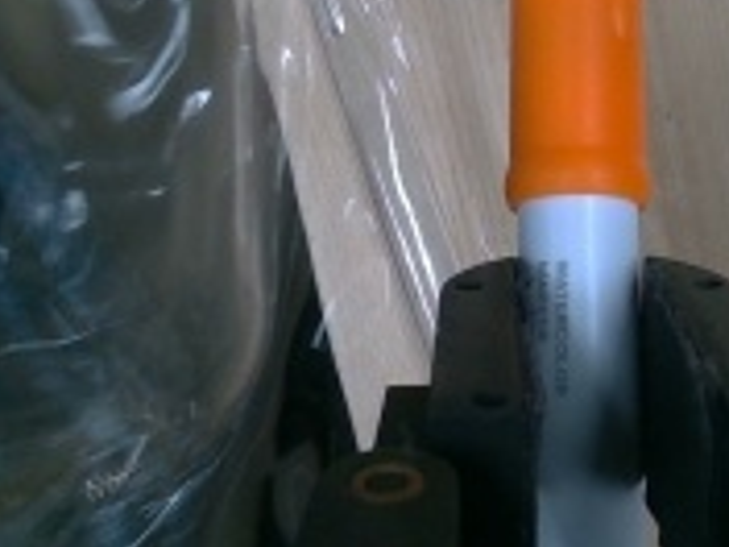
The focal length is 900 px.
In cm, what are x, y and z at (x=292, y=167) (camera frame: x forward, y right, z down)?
(21.3, -1.6, -2.4)

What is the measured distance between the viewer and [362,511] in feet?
0.227

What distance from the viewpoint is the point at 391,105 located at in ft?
0.676

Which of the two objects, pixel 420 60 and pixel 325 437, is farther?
pixel 325 437

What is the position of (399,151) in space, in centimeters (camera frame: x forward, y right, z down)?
(20.7, 0.9, -2.8)

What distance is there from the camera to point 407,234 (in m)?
0.209

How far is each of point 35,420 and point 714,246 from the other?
0.175 m

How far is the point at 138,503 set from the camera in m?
0.246

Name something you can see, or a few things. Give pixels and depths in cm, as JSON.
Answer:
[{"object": "orange-capped marker", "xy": [581, 188], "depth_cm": 10.9}]

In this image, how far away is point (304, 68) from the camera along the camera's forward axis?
208 millimetres

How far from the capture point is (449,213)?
207mm

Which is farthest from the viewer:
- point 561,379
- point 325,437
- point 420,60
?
point 325,437

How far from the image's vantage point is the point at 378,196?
0.687 ft

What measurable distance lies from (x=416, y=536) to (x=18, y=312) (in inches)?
7.93

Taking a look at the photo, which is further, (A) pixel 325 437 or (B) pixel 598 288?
(A) pixel 325 437

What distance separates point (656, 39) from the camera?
19.2 cm

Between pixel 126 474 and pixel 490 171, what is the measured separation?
0.408ft

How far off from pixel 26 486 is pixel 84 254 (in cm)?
6.0
